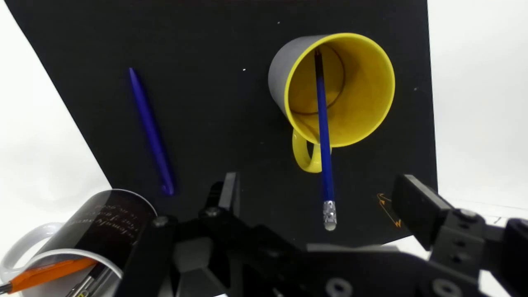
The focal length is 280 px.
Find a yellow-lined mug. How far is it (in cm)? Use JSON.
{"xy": [358, 71], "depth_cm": 24.8}
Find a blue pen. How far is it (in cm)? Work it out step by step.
Location: (147, 119)
Opposite edges: (133, 68), (171, 195)
Size in the image = √((171 − 133)² + (195 − 68)²) = 133 px
Real size ≈ 13.9 cm
Distance = focal length × real size / size in the image = 280 × 13.9 / 133 = 29.3 cm
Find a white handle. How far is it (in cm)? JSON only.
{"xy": [44, 231], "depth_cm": 30.3}
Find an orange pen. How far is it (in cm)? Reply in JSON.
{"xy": [37, 275], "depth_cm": 23.1}
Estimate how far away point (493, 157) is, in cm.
34.9
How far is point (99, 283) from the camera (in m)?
0.271
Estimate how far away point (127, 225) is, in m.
0.272
